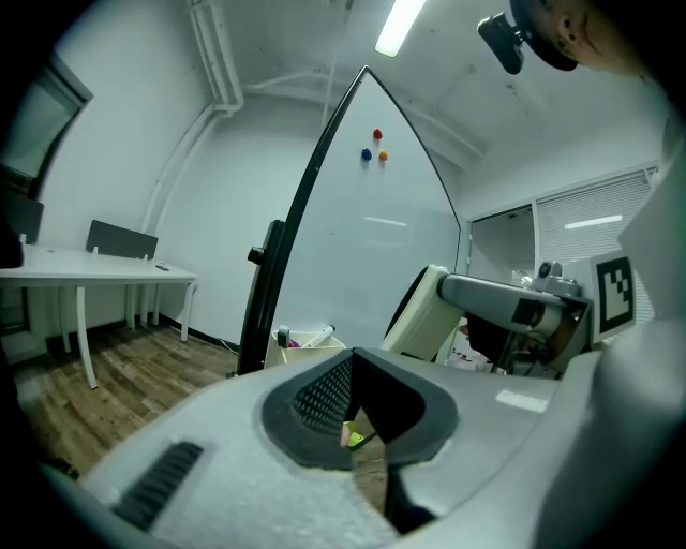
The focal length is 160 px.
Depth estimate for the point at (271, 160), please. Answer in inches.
Around 59.8 inches.
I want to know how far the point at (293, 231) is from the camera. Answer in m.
Around 0.243 meters.
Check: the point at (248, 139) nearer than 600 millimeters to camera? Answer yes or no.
No.
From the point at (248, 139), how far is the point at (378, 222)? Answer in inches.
Around 85.8 inches.
